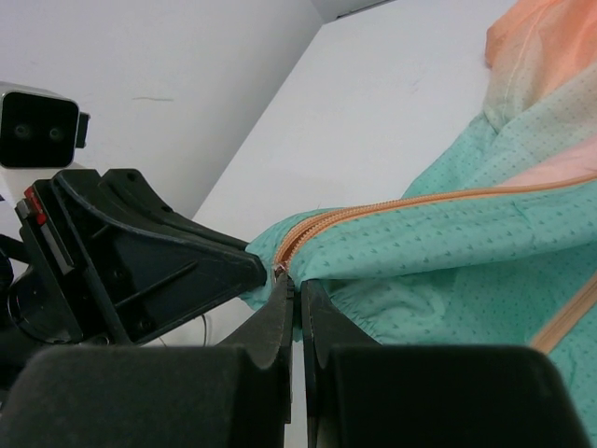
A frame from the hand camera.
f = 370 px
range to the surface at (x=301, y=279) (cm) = 15
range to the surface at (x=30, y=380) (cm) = 3
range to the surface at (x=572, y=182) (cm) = 22
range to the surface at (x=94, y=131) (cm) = 64
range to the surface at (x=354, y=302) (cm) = 17
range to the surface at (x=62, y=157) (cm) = 23
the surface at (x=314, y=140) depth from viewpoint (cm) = 58
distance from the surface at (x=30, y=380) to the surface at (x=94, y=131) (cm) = 72
